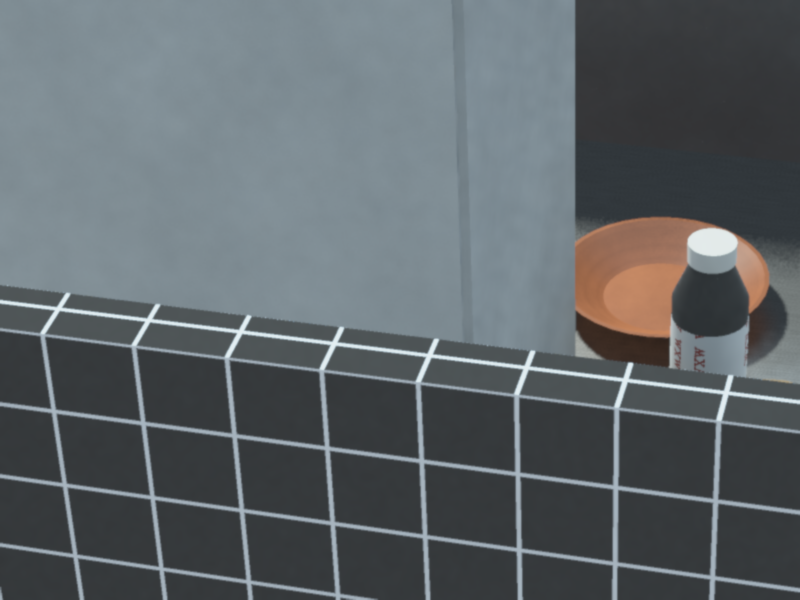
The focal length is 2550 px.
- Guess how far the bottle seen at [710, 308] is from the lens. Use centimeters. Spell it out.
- One hundred fifty-five centimetres.
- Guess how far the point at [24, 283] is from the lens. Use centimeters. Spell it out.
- One hundred thirty-five centimetres.
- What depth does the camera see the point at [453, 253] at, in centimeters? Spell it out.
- One hundred twenty-six centimetres.
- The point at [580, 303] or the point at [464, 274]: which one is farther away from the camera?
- The point at [580, 303].
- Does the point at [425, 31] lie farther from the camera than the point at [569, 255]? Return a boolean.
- False
